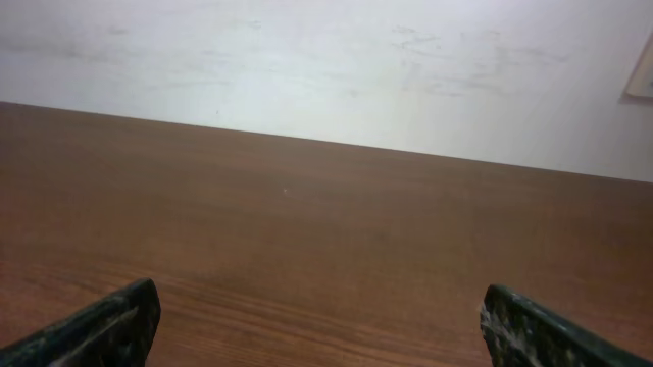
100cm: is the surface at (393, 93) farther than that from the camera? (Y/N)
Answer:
N
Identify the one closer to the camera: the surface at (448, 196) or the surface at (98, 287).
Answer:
the surface at (98, 287)
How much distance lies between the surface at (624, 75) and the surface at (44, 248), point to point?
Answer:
79.8cm
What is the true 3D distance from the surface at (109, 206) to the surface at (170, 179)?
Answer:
8.9cm
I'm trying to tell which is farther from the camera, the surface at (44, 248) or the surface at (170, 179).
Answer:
the surface at (170, 179)
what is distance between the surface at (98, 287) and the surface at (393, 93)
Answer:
49.5cm
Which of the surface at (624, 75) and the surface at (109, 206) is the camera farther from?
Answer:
the surface at (624, 75)
